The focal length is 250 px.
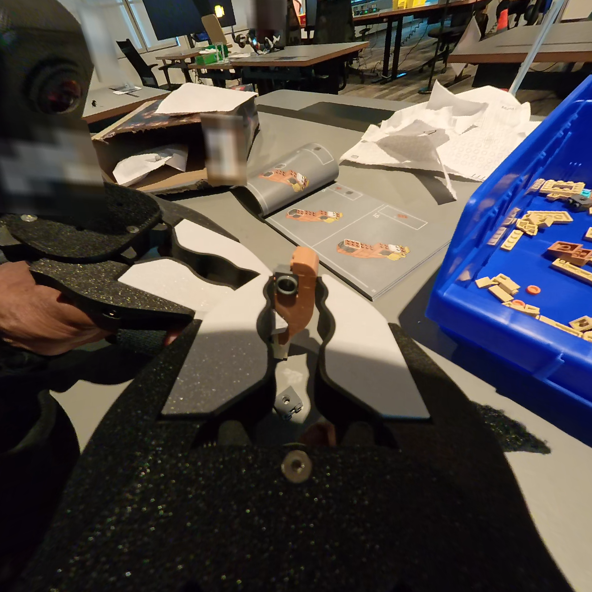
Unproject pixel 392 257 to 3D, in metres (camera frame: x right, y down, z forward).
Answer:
(0.095, -0.038, 0.243)

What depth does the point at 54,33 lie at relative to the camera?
0.084m

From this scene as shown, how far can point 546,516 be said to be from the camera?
119 millimetres

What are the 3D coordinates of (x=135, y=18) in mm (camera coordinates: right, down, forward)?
(-2948, -5084, 4553)

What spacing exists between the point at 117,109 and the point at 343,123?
1.572 meters

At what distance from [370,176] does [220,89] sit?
35.9cm

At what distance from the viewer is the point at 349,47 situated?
2065 millimetres

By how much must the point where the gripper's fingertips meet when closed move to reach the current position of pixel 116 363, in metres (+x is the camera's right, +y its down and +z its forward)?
(-0.151, 0.067, 0.065)

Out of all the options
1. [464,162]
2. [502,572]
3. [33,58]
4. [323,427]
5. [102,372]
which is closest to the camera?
[502,572]

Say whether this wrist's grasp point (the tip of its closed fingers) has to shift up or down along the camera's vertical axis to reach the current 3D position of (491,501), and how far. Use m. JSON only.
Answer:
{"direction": "down", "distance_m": 0.050}

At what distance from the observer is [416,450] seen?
0.056 metres

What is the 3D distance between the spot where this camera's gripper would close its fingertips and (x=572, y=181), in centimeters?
35.1

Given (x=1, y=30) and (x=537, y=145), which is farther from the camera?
(x=537, y=145)

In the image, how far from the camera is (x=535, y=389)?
0.154 m

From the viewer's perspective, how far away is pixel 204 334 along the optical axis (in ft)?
0.284

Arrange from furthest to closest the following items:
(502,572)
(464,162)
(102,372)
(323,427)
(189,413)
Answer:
1. (464,162)
2. (102,372)
3. (323,427)
4. (189,413)
5. (502,572)

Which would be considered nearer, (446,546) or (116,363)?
(446,546)

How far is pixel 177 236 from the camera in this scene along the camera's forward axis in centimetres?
15.7

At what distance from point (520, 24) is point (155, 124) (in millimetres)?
6160

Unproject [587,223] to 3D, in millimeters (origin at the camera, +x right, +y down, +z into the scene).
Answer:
(279, -70, 237)

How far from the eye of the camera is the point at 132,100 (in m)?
1.484

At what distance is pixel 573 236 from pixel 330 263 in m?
0.223

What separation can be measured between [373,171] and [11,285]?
40.2 cm

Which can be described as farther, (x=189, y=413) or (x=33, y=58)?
(x=33, y=58)

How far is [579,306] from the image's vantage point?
183 mm

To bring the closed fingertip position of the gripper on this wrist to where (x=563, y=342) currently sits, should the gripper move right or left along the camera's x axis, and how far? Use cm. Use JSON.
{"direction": "right", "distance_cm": 13.0}

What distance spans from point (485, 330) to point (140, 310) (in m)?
0.183
